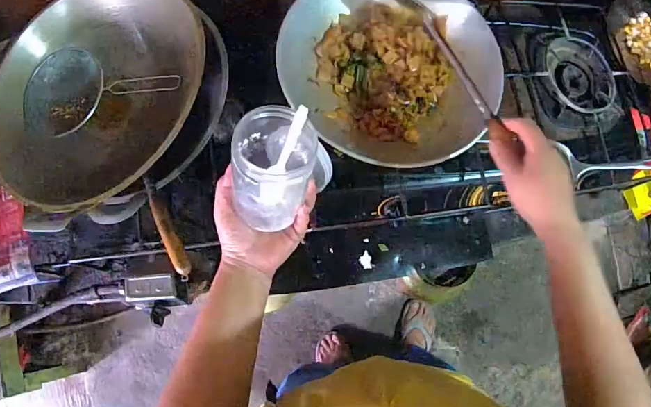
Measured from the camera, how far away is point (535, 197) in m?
0.406

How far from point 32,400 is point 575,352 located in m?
1.896

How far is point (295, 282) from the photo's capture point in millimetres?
800

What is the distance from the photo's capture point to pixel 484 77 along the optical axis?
0.622 metres

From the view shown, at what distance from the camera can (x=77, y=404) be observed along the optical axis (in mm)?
1408

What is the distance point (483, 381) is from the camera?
1.314 meters

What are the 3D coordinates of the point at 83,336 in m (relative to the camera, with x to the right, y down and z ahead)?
(-0.810, 0.463, 1.226)

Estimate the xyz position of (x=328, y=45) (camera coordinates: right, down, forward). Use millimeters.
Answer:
(4, -256, 662)

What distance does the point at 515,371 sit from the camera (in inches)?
52.13

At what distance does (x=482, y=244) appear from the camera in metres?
0.801

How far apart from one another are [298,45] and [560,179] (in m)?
0.425

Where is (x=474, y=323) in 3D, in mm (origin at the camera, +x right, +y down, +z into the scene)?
(494, 411, 1345)

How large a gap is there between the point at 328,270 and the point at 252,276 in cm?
31.2

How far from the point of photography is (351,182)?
2.266 feet

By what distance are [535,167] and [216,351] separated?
381 mm

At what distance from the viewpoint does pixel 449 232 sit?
0.776m
